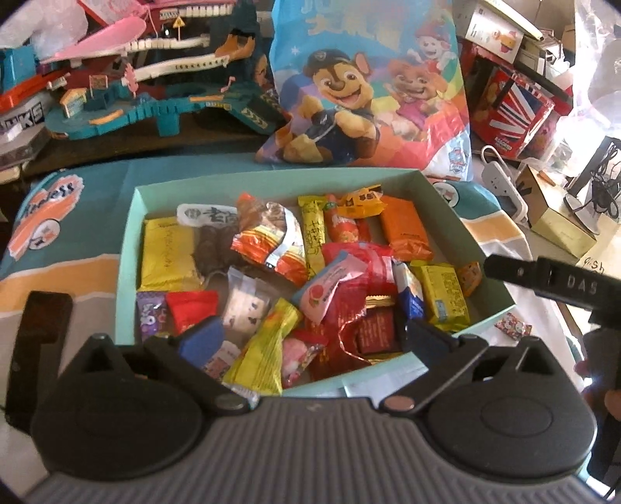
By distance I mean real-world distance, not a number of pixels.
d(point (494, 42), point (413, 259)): 85 cm
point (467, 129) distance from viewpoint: 45 cm
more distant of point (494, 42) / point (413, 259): point (494, 42)
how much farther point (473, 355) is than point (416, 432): 3 cm
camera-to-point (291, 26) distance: 41 cm
